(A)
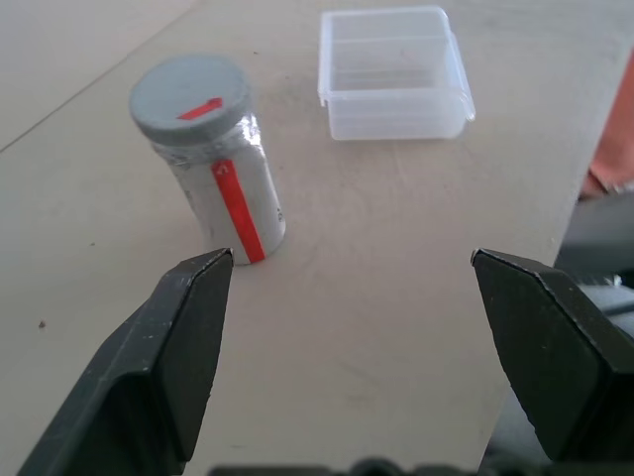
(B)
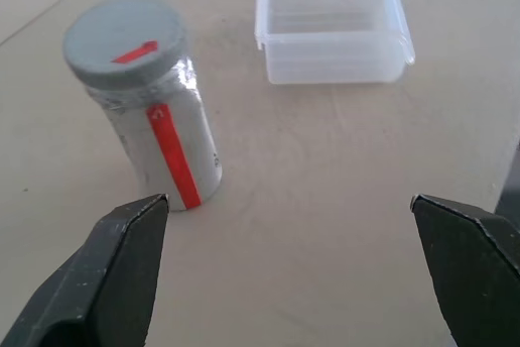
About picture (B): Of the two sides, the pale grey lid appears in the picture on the left.
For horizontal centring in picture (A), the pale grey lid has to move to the right.
